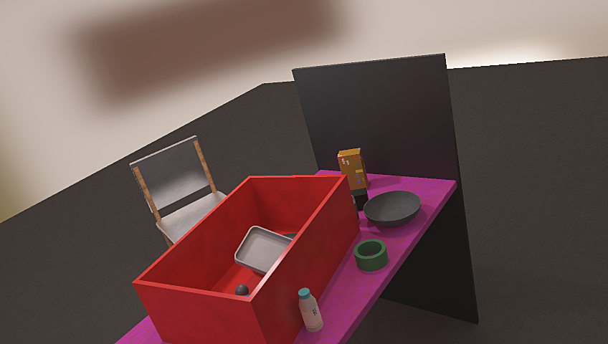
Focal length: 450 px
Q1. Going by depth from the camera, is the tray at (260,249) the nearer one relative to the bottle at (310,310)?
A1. No.

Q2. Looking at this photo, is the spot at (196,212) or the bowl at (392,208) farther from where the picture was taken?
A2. The spot at (196,212).

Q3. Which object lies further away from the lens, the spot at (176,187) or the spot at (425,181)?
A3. The spot at (176,187).

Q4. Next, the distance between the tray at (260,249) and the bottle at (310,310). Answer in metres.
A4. About 0.3 m.

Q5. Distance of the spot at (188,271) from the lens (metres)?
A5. About 1.4 m.

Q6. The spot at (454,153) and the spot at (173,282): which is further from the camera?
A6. The spot at (454,153).

